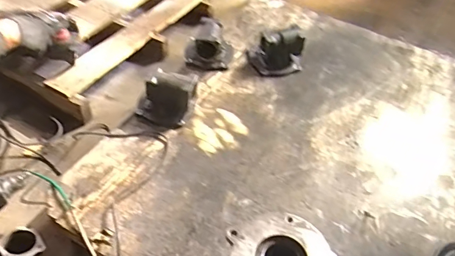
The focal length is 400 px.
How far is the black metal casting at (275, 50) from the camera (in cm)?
125.1
